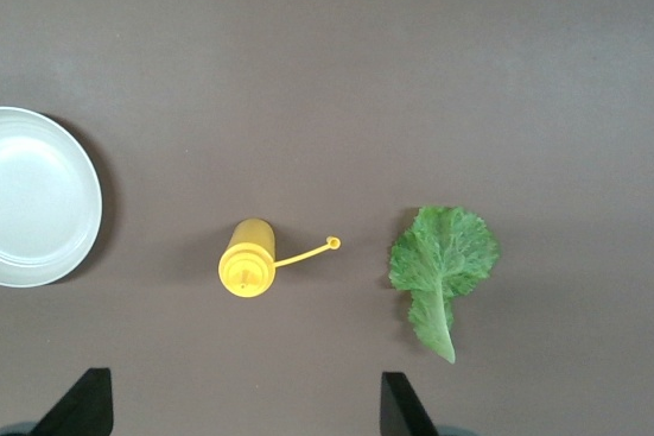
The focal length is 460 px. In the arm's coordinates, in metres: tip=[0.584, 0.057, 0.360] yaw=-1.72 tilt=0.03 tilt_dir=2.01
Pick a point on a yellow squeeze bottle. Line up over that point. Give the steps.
Yellow squeeze bottle: pixel (247, 263)
Where the gripper would land: (276, 225)
Error right in the image ≈ -0.020 m
Error up in the image ≈ -0.008 m
Image right, in the arm's axes = (cos(yaw), sin(yaw)) = (cos(-1.72), sin(-1.72)) = (-0.149, -0.989)
Image up, in the arm's axes = (-sin(yaw), cos(yaw)) = (0.989, -0.149)
Move = error right · image right + error up · image up = -0.020 · (-0.149, -0.989) + (-0.008) · (0.989, -0.149) = (-0.005, 0.021) m
New position = tip + move = (0.584, 0.057) + (-0.005, 0.021) = (0.579, 0.078) m
Length of the move = √((-0.005)² + 0.021²) = 0.022 m
Lined up already (within 0.02 m)? 0.022 ≥ 0.02, so no
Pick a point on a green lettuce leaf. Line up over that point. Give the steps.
Green lettuce leaf: pixel (448, 251)
Where the gripper would land: (276, 225)
Error right in the image ≈ 0.188 m
Error up in the image ≈ -0.029 m
Image right, in the arm's axes = (cos(yaw), sin(yaw)) = (cos(-1.72), sin(-1.72)) = (-0.149, -0.989)
Image up, in the arm's axes = (-sin(yaw), cos(yaw)) = (0.989, -0.149)
Move = error right · image right + error up · image up = 0.188 · (-0.149, -0.989) + (-0.029) · (0.989, -0.149) = (-0.057, -0.182) m
New position = tip + move = (0.584, 0.057) + (-0.057, -0.182) = (0.527, -0.125) m
Length of the move = √((-0.057)² + (-0.182)²) = 0.191 m
Lined up already (within 0.02 m)? 0.191 ≥ 0.02, so no
